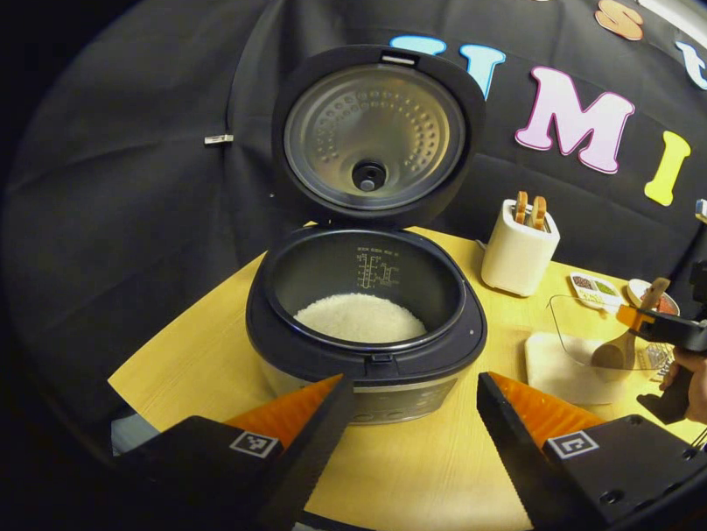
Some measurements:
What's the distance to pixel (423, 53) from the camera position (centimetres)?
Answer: Approximately 18.2 centimetres.
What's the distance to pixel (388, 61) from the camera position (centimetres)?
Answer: Approximately 19.4 centimetres.
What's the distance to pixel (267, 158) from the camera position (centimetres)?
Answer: Approximately 83.1 centimetres.
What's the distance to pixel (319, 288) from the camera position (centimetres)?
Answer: Approximately 37.6 centimetres.
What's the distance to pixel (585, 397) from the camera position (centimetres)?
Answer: Approximately 24.7 centimetres.
